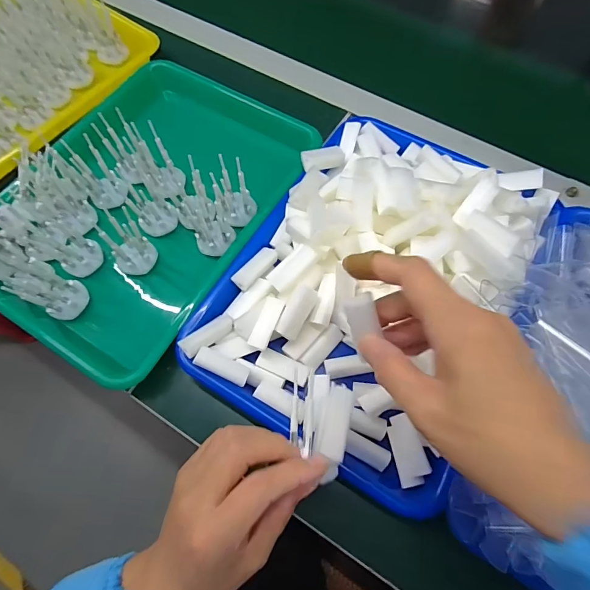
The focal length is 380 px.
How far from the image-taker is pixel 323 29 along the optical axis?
1214mm

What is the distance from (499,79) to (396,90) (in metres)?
0.295

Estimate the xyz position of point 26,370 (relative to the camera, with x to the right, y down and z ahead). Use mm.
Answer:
(-737, 208, 1066)

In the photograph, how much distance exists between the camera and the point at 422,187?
329 mm

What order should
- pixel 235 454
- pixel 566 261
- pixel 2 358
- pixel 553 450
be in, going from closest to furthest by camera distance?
pixel 553 450, pixel 235 454, pixel 566 261, pixel 2 358

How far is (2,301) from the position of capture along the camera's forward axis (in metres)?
0.356

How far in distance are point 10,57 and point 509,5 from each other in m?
1.481

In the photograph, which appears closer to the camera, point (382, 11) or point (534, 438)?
point (534, 438)

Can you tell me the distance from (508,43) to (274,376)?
1.525m

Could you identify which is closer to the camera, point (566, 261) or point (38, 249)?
point (566, 261)

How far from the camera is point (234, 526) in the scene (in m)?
0.217

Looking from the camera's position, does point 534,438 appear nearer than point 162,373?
Yes

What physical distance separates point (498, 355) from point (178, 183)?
37.2cm

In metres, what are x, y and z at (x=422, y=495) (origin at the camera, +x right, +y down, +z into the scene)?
(0.095, 0.150, 0.283)

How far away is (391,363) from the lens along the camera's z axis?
0.209 m

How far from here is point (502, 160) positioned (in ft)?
1.389

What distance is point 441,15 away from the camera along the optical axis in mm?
1440

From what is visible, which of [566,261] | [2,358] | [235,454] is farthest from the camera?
[2,358]

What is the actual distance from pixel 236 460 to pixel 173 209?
0.872 ft

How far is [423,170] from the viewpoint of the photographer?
1.180ft

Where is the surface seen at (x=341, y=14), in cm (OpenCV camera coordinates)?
(14.0, -83.9, 115.9)

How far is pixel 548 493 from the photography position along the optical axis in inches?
5.95

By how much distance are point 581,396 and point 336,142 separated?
32.0 centimetres
